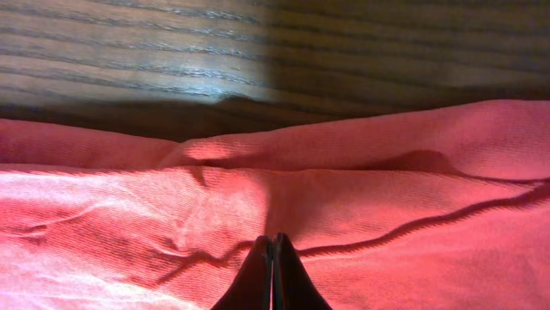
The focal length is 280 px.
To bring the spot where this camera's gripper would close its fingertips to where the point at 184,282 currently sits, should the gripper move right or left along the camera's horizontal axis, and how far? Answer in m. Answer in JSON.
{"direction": "left", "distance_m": 0.031}

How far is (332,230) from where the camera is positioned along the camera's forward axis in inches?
3.80

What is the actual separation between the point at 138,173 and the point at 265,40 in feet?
0.19

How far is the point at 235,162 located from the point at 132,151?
0.04 metres

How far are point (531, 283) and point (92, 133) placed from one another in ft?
0.58

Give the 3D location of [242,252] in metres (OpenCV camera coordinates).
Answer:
(-0.011, 0.035, 0.099)

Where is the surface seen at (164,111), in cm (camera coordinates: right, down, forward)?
(-4.0, -1.5, 10.2)

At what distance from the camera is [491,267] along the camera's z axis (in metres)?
0.11

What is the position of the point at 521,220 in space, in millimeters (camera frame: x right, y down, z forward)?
(85, 23, 95)

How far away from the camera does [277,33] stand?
0.09 meters

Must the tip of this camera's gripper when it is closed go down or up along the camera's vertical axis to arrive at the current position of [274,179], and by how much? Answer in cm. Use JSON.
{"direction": "up", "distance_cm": 2.6}

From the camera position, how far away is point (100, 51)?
3.67 inches

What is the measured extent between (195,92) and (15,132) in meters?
0.07

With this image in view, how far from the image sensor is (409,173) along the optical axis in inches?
3.60

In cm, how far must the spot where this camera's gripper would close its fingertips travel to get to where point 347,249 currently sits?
2.8

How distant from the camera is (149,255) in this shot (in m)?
0.10

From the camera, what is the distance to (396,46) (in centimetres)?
8.6

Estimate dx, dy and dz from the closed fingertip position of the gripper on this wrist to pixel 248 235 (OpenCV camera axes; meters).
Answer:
(-0.008, -0.006, 0.003)

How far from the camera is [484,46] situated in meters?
0.08

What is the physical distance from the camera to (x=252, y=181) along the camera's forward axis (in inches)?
3.52

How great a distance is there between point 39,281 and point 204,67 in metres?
0.11

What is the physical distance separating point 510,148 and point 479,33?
0.122ft
